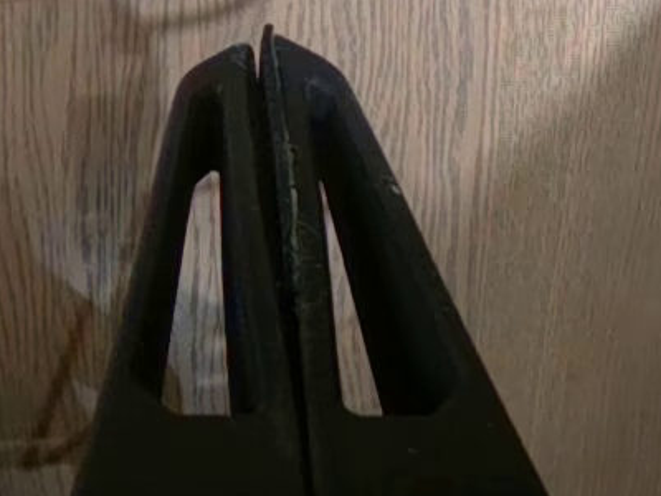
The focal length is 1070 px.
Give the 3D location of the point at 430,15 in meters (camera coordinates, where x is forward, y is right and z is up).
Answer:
(0.476, 0.042, 0.104)

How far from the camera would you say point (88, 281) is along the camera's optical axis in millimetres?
518

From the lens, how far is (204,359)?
0.55 m

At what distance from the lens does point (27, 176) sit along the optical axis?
1.590ft

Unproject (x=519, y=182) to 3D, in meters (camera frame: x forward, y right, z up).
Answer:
(0.529, 0.087, 0.033)

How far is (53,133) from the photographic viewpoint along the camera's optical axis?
1.559 feet

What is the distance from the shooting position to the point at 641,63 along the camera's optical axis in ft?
1.66

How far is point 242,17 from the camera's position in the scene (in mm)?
462

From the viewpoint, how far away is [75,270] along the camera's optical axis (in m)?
0.51

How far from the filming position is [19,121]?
1.541 ft

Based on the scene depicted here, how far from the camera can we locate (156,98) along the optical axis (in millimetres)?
474
